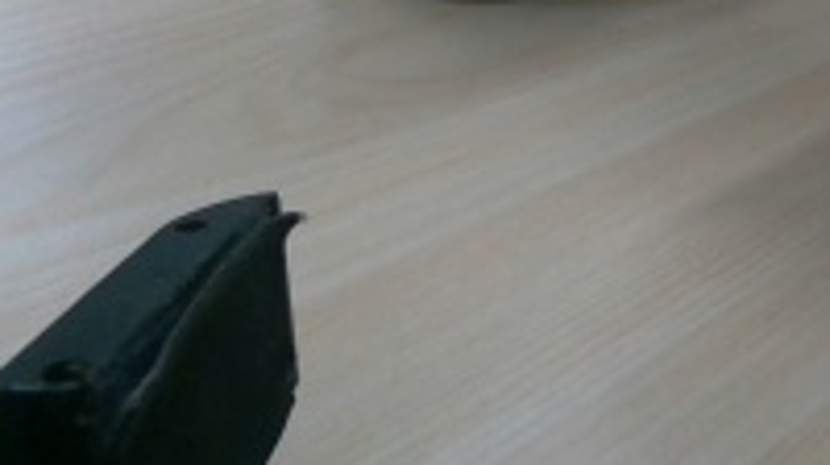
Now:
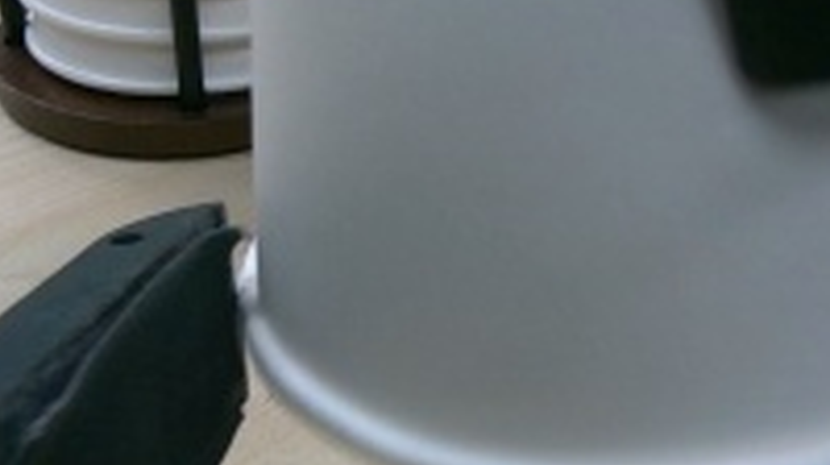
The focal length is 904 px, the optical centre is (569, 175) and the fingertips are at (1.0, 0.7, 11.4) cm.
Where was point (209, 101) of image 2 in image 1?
out of view
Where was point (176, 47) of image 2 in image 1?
out of view
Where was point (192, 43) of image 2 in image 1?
out of view
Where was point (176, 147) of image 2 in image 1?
out of view
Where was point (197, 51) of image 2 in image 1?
out of view
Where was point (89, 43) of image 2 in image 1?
out of view
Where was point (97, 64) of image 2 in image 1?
out of view
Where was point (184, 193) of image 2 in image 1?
[471, 28]
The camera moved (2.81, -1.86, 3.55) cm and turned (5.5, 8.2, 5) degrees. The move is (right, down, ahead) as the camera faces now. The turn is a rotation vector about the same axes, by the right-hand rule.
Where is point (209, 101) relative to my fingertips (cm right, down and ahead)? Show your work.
In image 1: out of view, so can't triangulate
Estimated depth ~ 24.1 cm
Right of the camera = (x - centre x) * depth / focal length = (209 - 569) * 24.1 / 904 = -9.6 cm
Down from the camera = (y - centre y) * depth / focal length = (101 - 175) * 24.1 / 904 = -2.0 cm
Offset = (right, down, depth) - fingertips = (-9.6, -2.0, 24.1) - (1.0, 0.7, 11.4) = (-10.6, -2.7, 12.7) cm
Would closing now pinch that exact spot? no
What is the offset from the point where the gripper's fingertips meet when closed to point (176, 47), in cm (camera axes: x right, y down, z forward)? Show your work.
In image 1: out of view, so can't triangulate
Estimated depth ~ 22.8 cm
Right of the camera = (x - centre x) * depth / focal length = (176 - 569) * 22.8 / 904 = -9.9 cm
Down from the camera = (y - centre y) * depth / focal length = (47 - 175) * 22.8 / 904 = -3.2 cm
Offset = (right, down, depth) - fingertips = (-9.9, -3.2, 22.8) - (1.0, 0.7, 11.4) = (-10.9, -3.9, 11.4) cm
Would closing now pinch that exact spot? no
